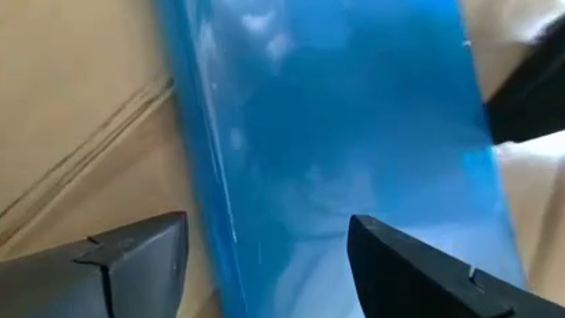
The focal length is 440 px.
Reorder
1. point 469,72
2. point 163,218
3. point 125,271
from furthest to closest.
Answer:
point 469,72 → point 163,218 → point 125,271

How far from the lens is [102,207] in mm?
91

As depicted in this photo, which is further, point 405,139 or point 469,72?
point 469,72

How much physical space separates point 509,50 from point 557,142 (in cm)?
6.7

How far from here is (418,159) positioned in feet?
0.530

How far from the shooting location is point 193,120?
0.105m

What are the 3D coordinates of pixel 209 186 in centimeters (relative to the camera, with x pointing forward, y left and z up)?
(10.6, 1.8, -0.7)

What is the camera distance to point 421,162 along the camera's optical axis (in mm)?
163

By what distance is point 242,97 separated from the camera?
0.377ft

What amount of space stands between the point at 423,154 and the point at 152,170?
103 mm

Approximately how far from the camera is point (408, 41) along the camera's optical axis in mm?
166

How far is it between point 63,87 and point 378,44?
0.106 m

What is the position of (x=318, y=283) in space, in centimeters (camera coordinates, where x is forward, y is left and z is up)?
(12.4, -1.0, -3.5)

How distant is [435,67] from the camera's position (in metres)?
0.175

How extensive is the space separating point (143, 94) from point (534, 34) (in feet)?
0.776

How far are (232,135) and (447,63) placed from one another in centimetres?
10.9

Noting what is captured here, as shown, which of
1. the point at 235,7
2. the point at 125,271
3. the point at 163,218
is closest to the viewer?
the point at 125,271

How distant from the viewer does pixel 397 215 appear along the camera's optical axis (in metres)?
0.151

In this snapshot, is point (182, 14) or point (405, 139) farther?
point (405, 139)

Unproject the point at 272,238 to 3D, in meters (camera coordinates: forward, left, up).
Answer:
(0.116, 0.003, -0.021)

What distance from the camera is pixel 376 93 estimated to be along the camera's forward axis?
0.151m

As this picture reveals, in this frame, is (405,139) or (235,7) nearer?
(235,7)

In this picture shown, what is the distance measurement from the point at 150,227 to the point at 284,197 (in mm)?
44
